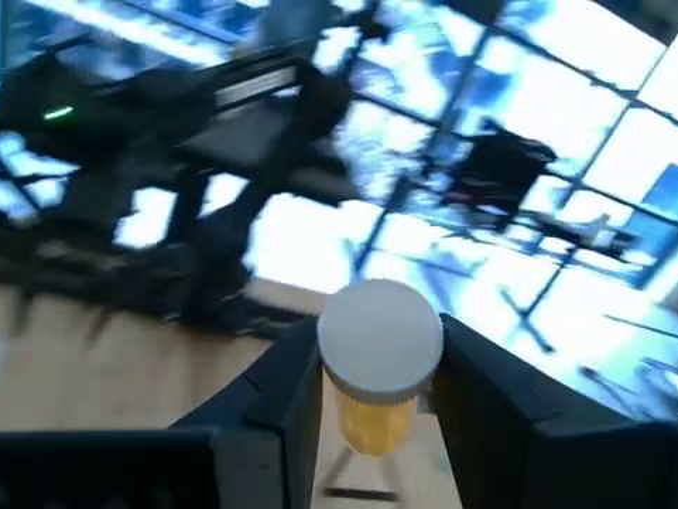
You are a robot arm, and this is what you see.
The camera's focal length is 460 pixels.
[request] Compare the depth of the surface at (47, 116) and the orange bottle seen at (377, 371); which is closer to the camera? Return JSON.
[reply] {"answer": "orange bottle seen at (377, 371)"}
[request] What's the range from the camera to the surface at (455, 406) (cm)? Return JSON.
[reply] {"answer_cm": 8.4}
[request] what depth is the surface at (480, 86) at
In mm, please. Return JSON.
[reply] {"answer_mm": 2532}
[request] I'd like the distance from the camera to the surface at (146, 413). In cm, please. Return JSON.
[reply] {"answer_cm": 52.8}
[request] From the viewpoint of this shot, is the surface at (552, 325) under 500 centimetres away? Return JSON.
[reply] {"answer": true}
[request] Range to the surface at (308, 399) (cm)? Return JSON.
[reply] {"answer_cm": 7.8}
